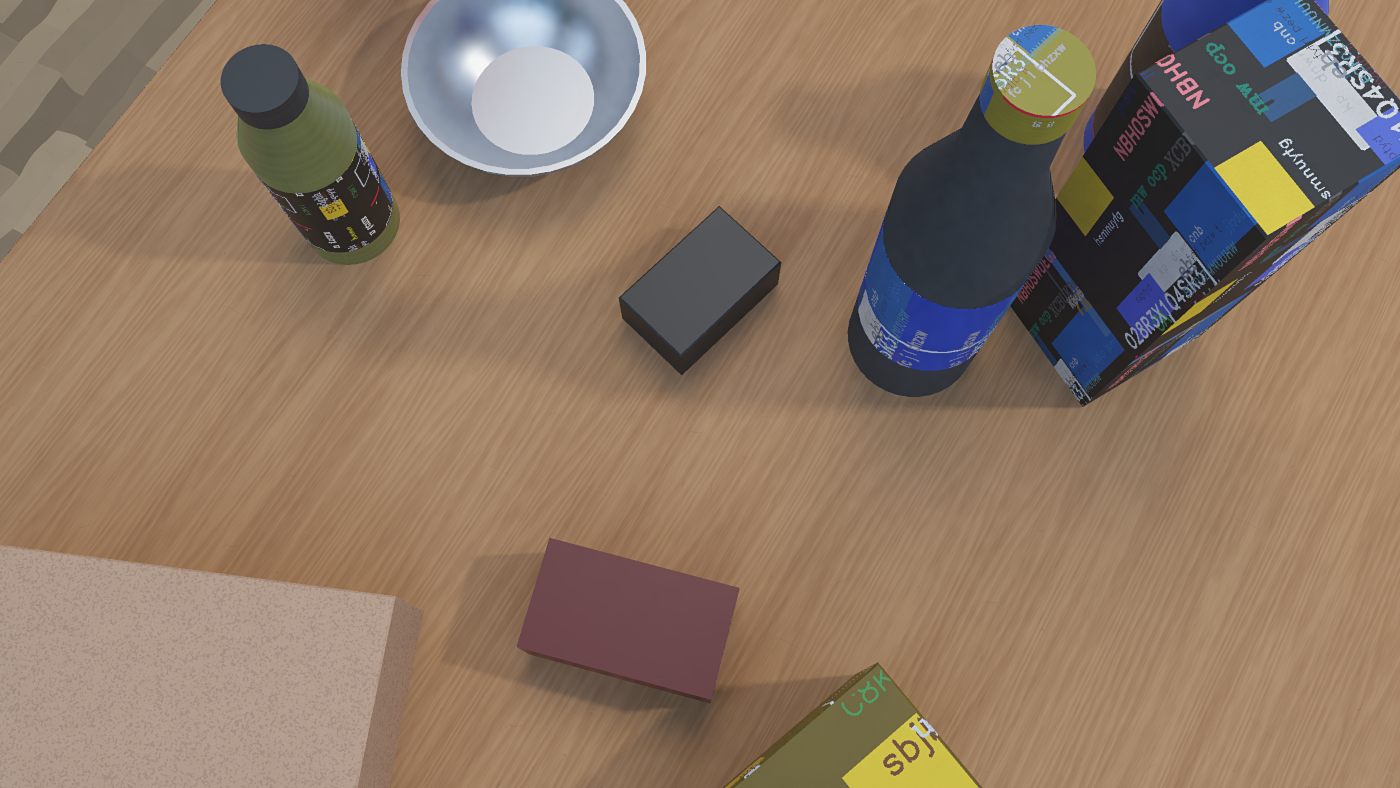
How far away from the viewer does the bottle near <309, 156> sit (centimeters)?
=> 48.9 cm
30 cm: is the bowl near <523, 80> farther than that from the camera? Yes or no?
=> yes
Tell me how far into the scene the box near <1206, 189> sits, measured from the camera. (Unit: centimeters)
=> 39.2 cm
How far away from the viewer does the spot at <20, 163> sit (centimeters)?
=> 157.0 cm
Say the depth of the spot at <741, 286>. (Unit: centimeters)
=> 54.7 cm
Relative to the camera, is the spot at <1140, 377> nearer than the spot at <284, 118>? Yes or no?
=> no
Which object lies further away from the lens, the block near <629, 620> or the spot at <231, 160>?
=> the spot at <231, 160>
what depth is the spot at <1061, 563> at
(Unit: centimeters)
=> 53.9 cm
